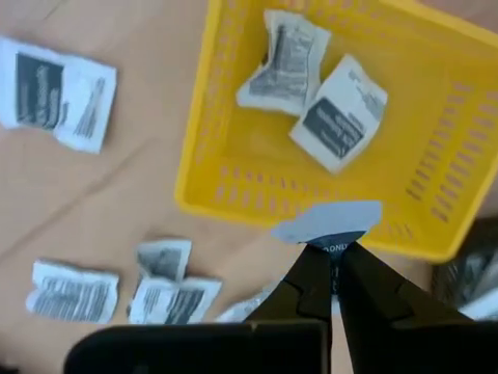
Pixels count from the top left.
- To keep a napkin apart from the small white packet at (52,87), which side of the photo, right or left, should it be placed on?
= right
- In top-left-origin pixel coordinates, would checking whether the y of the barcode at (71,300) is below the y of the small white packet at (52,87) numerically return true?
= no
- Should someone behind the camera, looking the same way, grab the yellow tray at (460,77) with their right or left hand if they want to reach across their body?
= left
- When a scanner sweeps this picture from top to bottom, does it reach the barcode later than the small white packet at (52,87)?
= yes
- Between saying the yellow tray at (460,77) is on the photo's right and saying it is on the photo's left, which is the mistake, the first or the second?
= the second
